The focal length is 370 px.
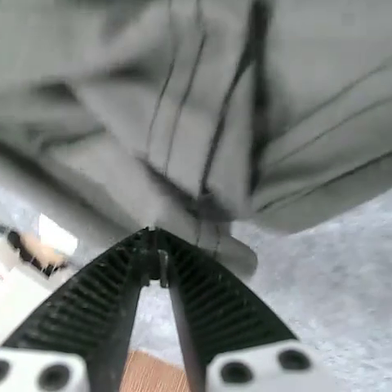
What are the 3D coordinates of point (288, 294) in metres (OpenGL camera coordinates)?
(0.047, -0.050, -0.192)

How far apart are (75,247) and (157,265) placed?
11.2cm

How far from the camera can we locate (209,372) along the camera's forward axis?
2.96 inches

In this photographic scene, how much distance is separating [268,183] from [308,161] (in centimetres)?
1.7

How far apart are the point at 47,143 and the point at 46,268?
11.7cm

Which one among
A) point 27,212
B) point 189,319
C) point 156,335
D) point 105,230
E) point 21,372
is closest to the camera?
point 21,372

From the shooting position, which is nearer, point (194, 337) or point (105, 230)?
point (194, 337)

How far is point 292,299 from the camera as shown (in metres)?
0.194

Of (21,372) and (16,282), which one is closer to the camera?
(21,372)

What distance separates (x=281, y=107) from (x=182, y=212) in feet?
0.200

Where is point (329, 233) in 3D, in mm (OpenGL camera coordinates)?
(56, -15, -158)

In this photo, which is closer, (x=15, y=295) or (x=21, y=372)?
(x=21, y=372)

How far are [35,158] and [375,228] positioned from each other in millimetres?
148

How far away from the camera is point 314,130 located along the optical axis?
11.9 centimetres

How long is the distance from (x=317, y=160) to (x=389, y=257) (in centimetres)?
6.4

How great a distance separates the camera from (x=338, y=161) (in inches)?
4.77

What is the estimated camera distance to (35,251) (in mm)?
246

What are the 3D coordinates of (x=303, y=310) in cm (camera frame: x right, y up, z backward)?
(5.6, -6.0, -19.7)

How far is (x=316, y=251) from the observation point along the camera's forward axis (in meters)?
0.167

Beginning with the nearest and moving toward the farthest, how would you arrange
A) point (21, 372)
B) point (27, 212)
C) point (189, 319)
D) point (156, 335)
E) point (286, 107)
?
point (21, 372), point (189, 319), point (286, 107), point (27, 212), point (156, 335)

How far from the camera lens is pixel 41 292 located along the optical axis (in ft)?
0.764

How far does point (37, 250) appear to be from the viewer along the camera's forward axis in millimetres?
244

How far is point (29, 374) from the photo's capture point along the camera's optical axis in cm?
7.1
